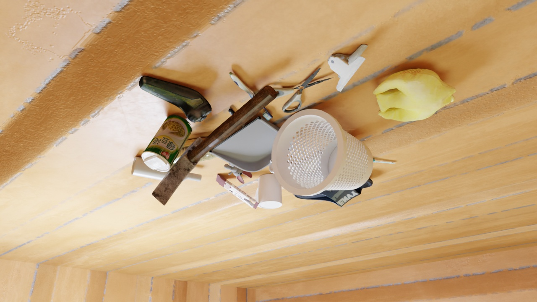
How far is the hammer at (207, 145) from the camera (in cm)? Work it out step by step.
Edges: (154, 197), (269, 85)
Physical size parallel to the image plane ≈ 33.4 cm
Apparent size = √((269 - 154)² + (197 - 85)²) = 161 px
Focal length ≈ 380 px
Depth = focal length · physical size / apparent size = 380 · 33.4 / 161 = 78.8 cm
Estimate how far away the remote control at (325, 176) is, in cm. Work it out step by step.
Edges: (327, 167), (321, 192)
Physical size parallel to the image plane ≈ 7.0 cm
Apparent size = √((327 - 321)² + (192 - 167)²) = 26 px
Depth = focal length · physical size / apparent size = 380 · 7.0 / 26 = 102.3 cm
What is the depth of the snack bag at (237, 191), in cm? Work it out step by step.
Edges: (216, 176), (257, 207)
Physical size parallel to the image plane ≈ 15.9 cm
Apparent size = √((257 - 216)² + (207 - 176)²) = 51 px
Depth = focal length · physical size / apparent size = 380 · 15.9 / 51 = 118.5 cm
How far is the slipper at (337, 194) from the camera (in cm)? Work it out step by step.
Edges: (296, 197), (371, 180)
Physical size parallel to the image plane ≈ 25.1 cm
Apparent size = √((371 - 296)² + (197 - 180)²) = 77 px
Depth = focal length · physical size / apparent size = 380 · 25.1 / 77 = 123.9 cm
